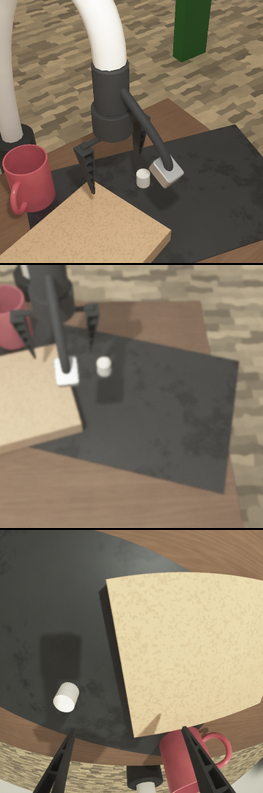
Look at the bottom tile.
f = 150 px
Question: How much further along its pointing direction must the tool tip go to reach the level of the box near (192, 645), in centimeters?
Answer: Still 4.2 centimeters.

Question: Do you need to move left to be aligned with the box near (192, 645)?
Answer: no

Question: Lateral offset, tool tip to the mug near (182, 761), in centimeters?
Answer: Approximately 7.9 centimeters to the right.

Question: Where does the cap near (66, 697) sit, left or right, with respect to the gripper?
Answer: Hmm, left.

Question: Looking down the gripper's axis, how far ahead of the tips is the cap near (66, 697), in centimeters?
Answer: Approx. 4.6 centimeters.

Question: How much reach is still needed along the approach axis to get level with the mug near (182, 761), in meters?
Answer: Approximately 0.015 meters.

